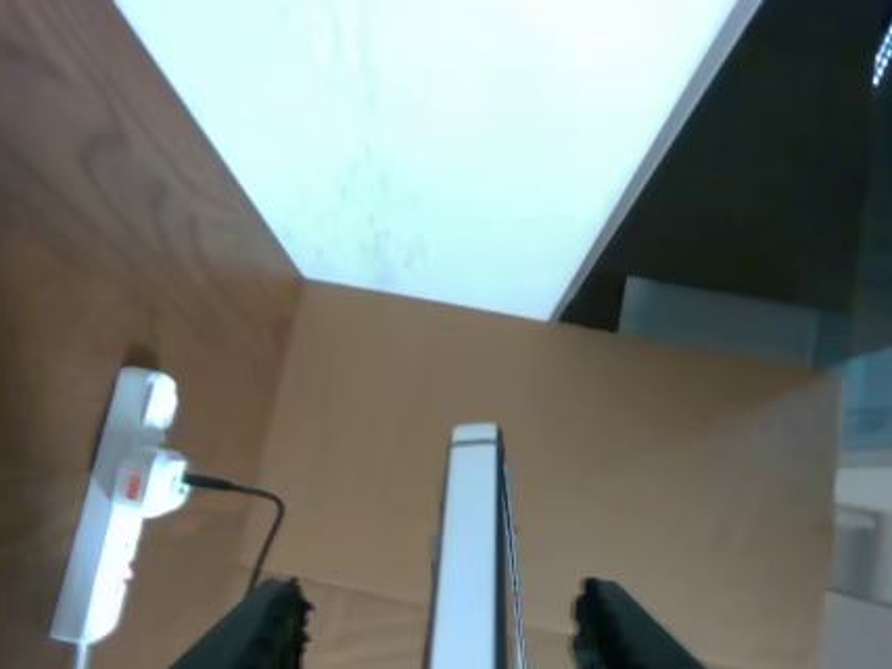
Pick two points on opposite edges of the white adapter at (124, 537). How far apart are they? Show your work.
Actual size ≈ 20.6 cm
Opposite edges: (98, 639), (166, 376)
Size in pixels = √((166 - 98)² + (639 - 376)²) = 272 px
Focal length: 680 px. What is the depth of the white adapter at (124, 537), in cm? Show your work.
Depth = focal length · actual size / size in pixels = 680 · 20.6 / 272 = 51.5 cm
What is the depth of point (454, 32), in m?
0.39
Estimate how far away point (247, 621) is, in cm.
7.8
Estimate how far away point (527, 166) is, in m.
0.52
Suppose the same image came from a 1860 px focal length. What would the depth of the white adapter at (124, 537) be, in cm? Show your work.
Depth = focal length · actual size / size in pixels = 1860 · 20.6 / 272 = 140.9 cm
